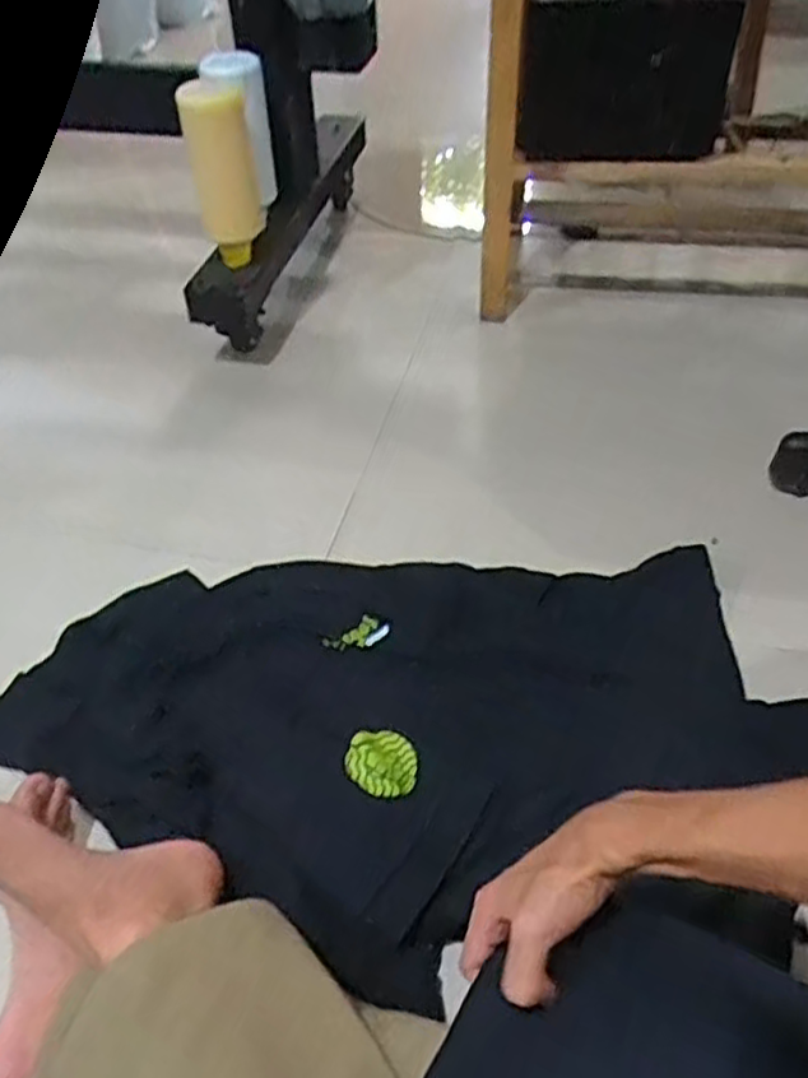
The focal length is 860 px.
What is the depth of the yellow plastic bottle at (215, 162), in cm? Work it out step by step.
Opposite edges: (201, 79), (238, 269)
Actual span ≈ 28.0 cm
Span in pixels = √((238 − 201)² + (269 − 79)²) = 194 px
Distance = focal length × actual span / span in pixels = 860 × 28.0 / 194 = 124.1 cm
